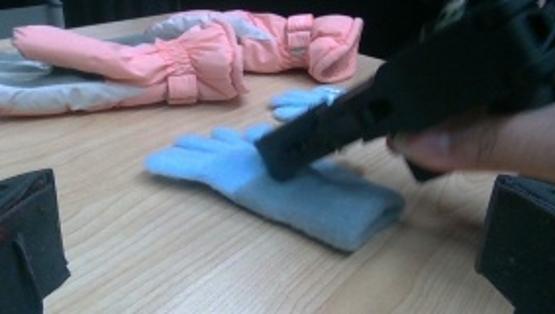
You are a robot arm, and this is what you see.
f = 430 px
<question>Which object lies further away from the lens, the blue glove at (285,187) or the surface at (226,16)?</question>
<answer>the surface at (226,16)</answer>
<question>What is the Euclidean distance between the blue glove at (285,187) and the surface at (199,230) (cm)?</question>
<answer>5 centimeters</answer>
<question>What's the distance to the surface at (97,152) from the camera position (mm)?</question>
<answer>257 millimeters</answer>
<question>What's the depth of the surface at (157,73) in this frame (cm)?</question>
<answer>30 centimeters</answer>
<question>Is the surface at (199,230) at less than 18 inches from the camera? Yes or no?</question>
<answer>yes</answer>
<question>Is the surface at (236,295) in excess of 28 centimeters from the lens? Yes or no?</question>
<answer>no</answer>
